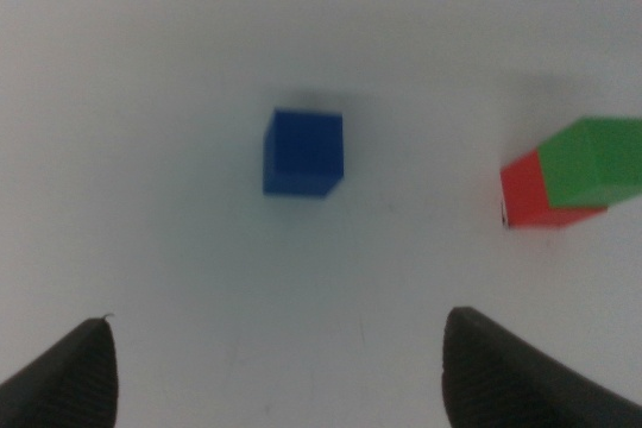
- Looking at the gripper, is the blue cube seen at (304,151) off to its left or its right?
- right
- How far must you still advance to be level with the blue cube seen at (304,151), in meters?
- 0.274 meters
